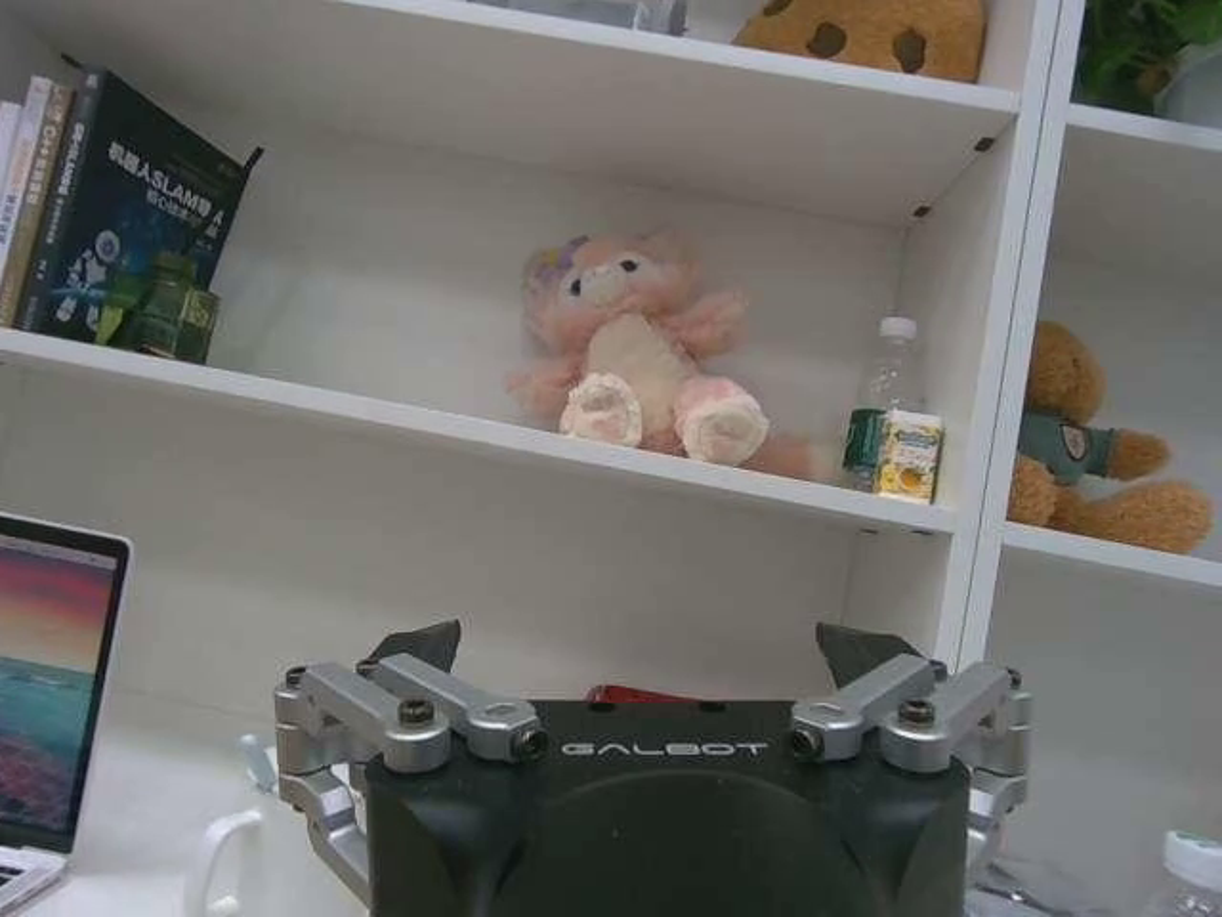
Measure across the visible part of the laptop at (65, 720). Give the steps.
Physical size ≈ 21.5 cm
Opposite edges: (65, 528), (65, 868)
Size in the image = 868 - 528 = 340 px
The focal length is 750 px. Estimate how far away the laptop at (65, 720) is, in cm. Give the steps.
Distance from the camera = focal length × physical size / size in the image = 750 × 21.5 / 340 = 47.4 cm
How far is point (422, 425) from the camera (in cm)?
59.3
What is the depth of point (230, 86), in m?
0.81
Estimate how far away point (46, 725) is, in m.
0.47
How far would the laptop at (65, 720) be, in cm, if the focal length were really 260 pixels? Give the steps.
Distance from the camera = focal length × physical size / size in the image = 260 × 21.5 / 340 = 16.4 cm
